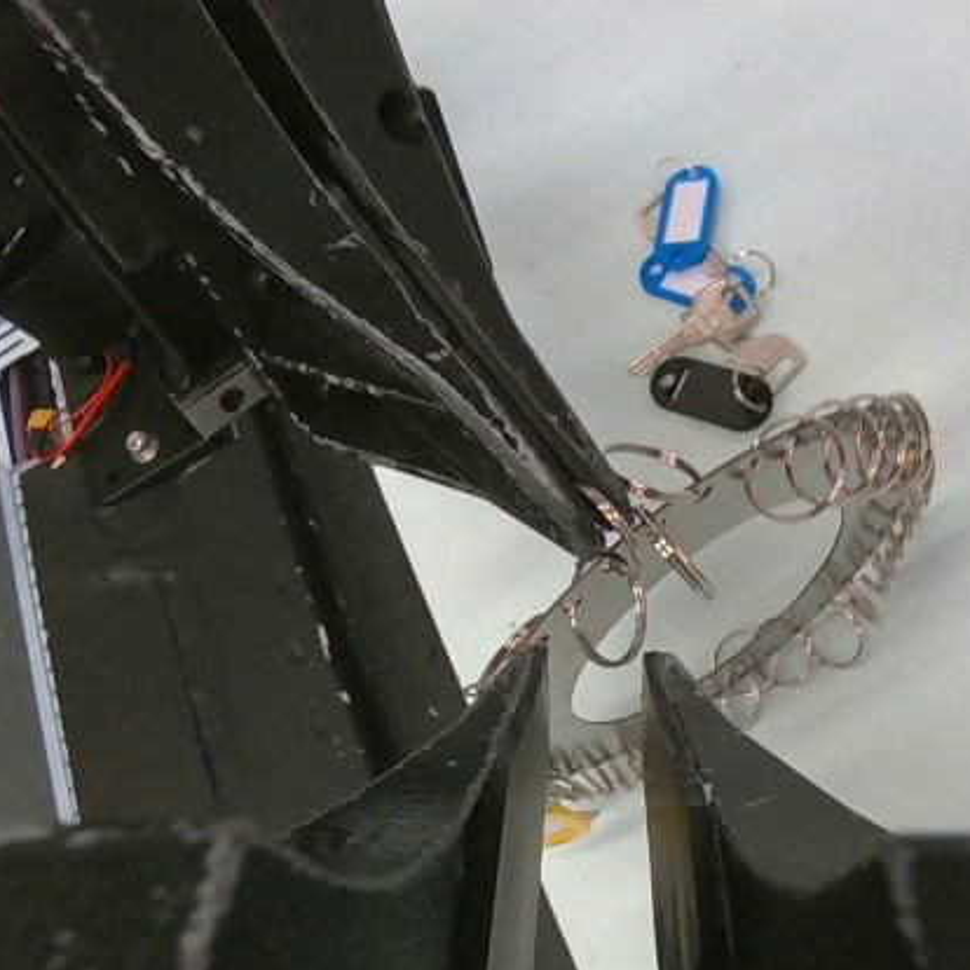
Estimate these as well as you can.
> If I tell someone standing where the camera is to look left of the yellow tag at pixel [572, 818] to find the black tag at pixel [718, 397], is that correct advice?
no
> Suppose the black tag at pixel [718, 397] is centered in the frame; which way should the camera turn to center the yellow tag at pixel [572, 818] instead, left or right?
left
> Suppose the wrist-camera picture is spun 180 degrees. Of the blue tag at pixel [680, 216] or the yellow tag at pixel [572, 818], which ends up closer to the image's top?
the yellow tag
